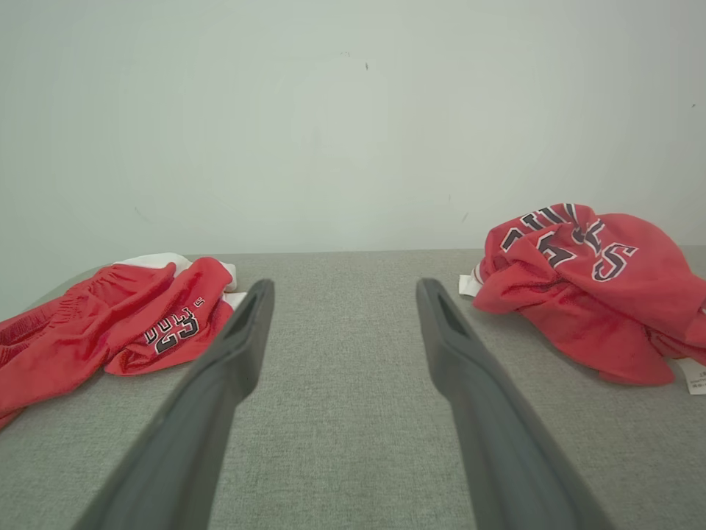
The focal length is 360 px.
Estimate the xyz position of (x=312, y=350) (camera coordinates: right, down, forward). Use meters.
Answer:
(-0.034, 0.073, 0.302)

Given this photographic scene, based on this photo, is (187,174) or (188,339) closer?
(188,339)

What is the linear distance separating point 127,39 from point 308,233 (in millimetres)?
411

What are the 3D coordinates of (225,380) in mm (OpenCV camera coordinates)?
(-26, 24, 71)

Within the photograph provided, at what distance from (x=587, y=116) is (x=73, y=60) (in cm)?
83.7

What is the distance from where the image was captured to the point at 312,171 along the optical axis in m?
0.624

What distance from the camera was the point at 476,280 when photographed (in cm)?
37.4

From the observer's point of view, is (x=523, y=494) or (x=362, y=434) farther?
(x=362, y=434)

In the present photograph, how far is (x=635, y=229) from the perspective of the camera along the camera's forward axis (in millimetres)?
320

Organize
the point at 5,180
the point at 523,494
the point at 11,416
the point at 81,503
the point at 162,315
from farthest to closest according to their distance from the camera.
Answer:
the point at 5,180 > the point at 162,315 > the point at 11,416 > the point at 81,503 > the point at 523,494

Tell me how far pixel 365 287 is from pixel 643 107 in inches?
23.58

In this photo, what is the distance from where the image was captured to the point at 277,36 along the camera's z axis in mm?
540

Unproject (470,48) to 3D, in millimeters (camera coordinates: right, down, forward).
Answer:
(182, -335, 559)

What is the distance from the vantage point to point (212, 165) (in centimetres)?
61.0

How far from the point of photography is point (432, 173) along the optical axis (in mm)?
635

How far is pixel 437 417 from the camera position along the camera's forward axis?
0.243 m

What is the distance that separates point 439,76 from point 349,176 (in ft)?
0.688

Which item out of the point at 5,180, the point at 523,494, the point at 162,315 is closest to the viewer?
the point at 523,494

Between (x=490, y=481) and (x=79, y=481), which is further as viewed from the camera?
(x=79, y=481)

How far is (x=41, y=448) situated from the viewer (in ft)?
0.720

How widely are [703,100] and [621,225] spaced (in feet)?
1.687

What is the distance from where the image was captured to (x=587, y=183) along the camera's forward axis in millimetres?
656

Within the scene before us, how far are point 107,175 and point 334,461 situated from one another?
2.085 feet
